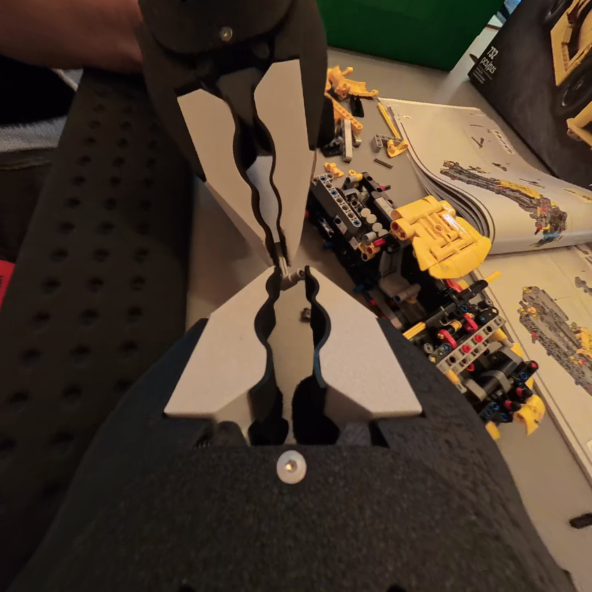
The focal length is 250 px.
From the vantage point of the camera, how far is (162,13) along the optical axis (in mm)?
114

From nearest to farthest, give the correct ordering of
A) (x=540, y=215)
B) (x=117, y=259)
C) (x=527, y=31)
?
(x=117, y=259) < (x=540, y=215) < (x=527, y=31)

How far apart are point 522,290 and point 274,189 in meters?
0.270

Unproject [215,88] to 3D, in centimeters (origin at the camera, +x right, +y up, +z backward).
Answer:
(-4.3, 11.1, -13.3)

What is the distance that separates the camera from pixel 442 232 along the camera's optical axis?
0.170 metres

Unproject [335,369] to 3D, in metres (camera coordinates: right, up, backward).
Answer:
(0.012, -0.022, -0.075)

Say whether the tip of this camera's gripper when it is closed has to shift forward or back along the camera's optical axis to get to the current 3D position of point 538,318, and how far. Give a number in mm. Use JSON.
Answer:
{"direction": "forward", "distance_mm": 87}

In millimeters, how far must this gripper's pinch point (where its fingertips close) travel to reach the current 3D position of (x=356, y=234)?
80

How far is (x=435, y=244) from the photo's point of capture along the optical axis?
0.538 feet

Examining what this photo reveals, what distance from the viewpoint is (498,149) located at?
357 mm

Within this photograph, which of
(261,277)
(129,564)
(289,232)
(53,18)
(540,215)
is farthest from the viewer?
(540,215)

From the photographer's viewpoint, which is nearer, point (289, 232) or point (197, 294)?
point (289, 232)

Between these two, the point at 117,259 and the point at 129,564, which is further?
the point at 117,259

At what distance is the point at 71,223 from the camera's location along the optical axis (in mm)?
167

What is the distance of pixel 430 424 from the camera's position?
61 millimetres

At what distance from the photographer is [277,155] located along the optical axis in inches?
5.16

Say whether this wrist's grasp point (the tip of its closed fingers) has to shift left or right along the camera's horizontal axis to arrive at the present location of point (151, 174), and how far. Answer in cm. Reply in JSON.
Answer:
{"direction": "left", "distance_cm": 11.3}

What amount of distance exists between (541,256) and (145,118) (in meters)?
0.425

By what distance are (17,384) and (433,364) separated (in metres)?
0.193

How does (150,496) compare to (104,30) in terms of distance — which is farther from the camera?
(104,30)

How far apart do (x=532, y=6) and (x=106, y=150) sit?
0.584m

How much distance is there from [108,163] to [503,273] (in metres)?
0.371

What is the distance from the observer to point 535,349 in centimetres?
22.4

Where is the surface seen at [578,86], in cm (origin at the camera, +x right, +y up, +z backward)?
(36.9, 27.3, -32.4)

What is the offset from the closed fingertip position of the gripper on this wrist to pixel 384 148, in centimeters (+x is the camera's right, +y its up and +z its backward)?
(11.1, 16.9, -15.7)

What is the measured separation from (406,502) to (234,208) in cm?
13.7

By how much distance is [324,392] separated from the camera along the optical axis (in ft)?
0.232
